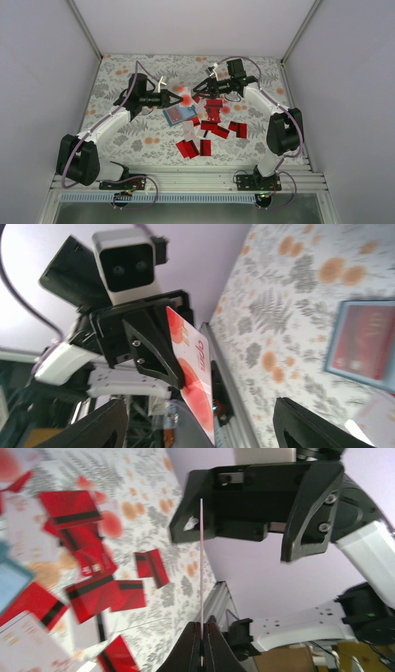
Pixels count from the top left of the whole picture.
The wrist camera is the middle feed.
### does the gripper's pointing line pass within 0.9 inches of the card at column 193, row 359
Yes.

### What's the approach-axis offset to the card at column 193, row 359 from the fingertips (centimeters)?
3.1

